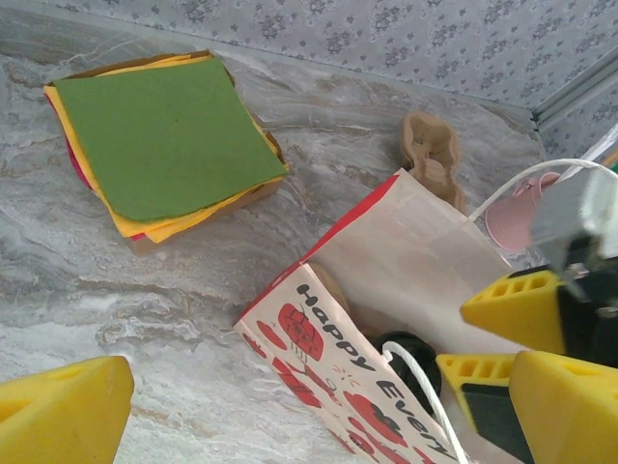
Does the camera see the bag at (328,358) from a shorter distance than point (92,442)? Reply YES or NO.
NO
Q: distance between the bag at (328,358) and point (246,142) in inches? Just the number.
12.1
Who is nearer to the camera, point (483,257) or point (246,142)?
point (483,257)
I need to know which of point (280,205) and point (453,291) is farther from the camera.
point (280,205)
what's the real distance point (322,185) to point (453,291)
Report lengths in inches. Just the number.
11.2
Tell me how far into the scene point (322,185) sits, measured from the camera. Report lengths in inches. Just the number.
22.2
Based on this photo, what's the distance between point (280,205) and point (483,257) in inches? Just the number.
11.9
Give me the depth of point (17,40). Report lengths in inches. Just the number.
18.8
